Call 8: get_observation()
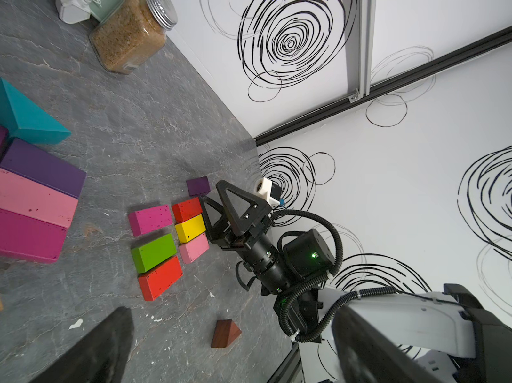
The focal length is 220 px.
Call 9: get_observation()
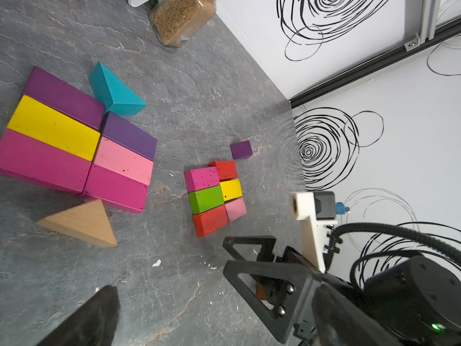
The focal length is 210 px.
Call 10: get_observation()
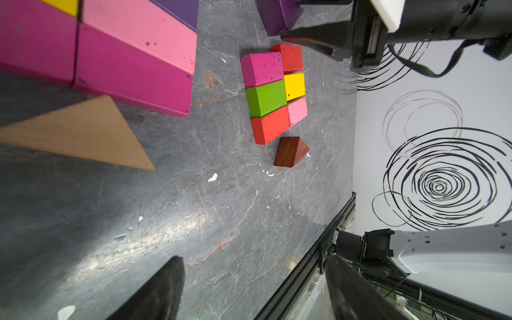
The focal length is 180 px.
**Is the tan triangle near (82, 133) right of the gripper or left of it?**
left

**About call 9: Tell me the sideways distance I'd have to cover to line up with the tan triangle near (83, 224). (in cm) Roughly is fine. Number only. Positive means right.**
-10

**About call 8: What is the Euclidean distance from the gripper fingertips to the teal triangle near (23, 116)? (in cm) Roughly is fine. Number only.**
22

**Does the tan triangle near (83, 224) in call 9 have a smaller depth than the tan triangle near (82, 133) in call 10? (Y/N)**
N

